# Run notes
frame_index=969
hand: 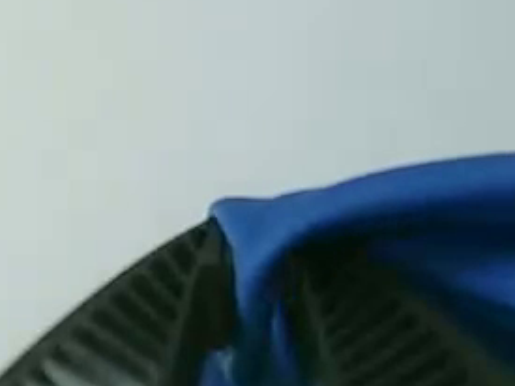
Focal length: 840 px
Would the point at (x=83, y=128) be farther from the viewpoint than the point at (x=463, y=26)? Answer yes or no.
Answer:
Yes
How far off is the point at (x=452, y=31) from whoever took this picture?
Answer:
Approx. 399 mm
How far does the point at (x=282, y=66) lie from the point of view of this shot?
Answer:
Approx. 424 mm
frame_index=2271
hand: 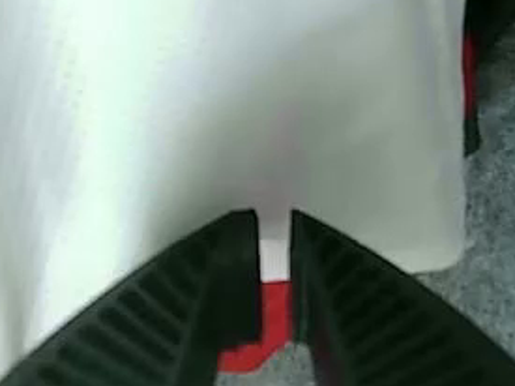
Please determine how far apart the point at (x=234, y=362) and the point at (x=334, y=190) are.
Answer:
Approx. 61 mm
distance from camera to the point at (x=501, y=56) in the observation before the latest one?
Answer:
Approx. 397 mm
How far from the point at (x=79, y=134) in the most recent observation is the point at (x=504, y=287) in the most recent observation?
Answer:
Approx. 111 mm
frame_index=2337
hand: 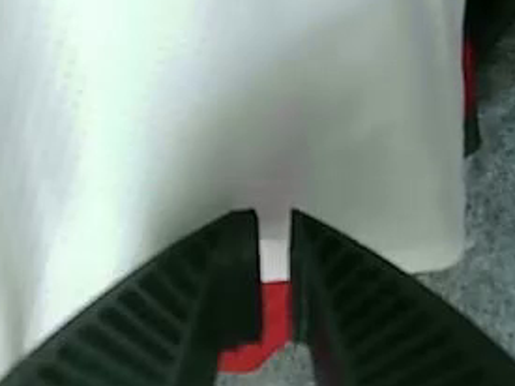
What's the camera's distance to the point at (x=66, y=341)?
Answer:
Approx. 99 mm
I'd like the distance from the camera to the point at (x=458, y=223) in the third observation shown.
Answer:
Approx. 132 mm
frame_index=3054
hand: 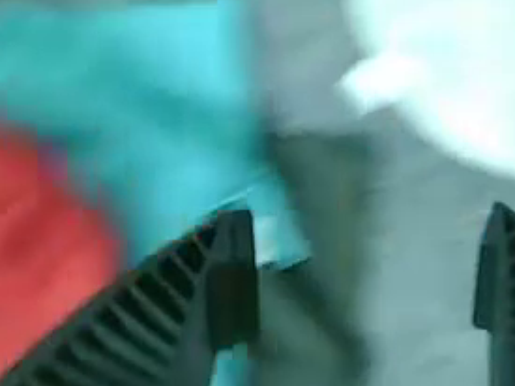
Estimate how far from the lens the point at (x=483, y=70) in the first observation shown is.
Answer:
Approx. 401 mm
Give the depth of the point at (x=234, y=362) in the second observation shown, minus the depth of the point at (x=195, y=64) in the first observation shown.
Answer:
-265 mm
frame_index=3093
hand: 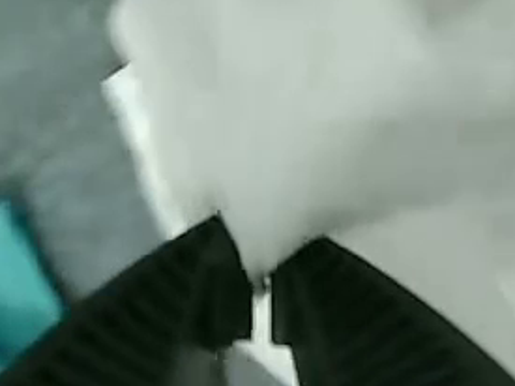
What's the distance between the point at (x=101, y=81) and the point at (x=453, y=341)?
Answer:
Approx. 157 mm
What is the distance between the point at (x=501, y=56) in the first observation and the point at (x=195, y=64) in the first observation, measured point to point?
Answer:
Approx. 154 mm
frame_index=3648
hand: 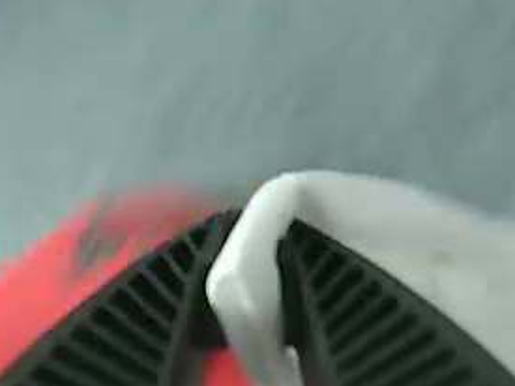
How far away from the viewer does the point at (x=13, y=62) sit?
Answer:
Approx. 569 mm
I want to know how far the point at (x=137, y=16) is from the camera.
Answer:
Approx. 526 mm
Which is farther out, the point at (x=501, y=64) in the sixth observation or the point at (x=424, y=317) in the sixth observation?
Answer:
The point at (x=501, y=64) in the sixth observation
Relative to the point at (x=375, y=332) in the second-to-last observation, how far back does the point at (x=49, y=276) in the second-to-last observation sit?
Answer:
Approx. 147 mm
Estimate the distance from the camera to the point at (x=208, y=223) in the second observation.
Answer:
Approx. 114 mm
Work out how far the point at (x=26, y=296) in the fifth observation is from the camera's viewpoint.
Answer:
Approx. 246 mm
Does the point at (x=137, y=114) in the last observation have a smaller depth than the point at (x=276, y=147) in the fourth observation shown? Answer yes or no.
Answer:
No
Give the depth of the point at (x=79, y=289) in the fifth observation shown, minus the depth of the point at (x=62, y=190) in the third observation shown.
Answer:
148 mm
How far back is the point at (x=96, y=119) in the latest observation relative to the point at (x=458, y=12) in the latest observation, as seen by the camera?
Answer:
Approx. 97 mm
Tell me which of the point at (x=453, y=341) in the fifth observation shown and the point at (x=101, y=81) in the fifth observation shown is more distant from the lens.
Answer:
The point at (x=101, y=81) in the fifth observation shown
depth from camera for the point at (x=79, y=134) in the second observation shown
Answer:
Approx. 100 mm
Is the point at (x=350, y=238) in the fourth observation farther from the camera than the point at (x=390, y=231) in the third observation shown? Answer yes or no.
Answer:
Yes
